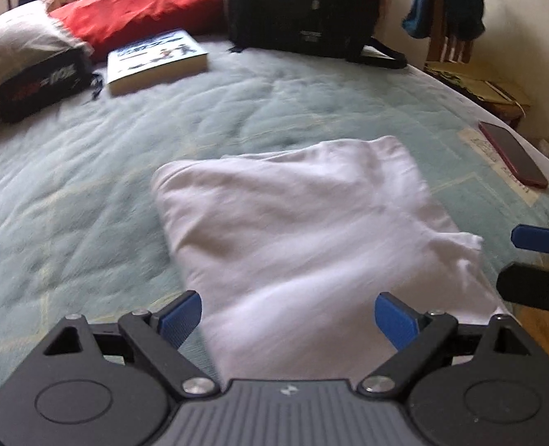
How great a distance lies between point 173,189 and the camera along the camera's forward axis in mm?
225

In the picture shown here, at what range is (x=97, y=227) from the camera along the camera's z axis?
0.238m

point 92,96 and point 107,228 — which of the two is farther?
point 92,96

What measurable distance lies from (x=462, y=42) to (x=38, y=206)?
157.3 cm

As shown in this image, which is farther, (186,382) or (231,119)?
(231,119)

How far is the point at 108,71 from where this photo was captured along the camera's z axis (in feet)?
1.540

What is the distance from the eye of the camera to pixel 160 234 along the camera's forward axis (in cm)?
24.0

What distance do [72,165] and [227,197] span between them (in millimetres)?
224

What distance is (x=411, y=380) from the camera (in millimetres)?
59

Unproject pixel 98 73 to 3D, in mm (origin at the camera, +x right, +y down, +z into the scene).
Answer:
(-347, -291, 477)

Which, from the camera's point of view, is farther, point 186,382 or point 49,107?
point 49,107

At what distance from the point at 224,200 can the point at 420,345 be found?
171mm

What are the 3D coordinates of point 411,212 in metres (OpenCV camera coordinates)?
(0.106, -0.008, 0.221)

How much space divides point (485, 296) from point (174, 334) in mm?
215

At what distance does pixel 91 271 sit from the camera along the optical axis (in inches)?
8.27

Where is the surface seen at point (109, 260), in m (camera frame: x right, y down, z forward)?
(-0.132, 0.030, 0.218)

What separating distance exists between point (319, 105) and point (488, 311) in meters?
0.327

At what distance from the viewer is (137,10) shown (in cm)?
62.0

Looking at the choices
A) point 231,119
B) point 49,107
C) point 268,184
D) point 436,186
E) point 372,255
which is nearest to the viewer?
point 372,255

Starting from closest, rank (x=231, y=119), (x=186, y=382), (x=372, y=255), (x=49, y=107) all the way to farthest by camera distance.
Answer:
(x=186, y=382) < (x=372, y=255) < (x=231, y=119) < (x=49, y=107)

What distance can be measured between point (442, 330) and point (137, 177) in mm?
286

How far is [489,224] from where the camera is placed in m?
0.270

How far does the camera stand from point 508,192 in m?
0.315
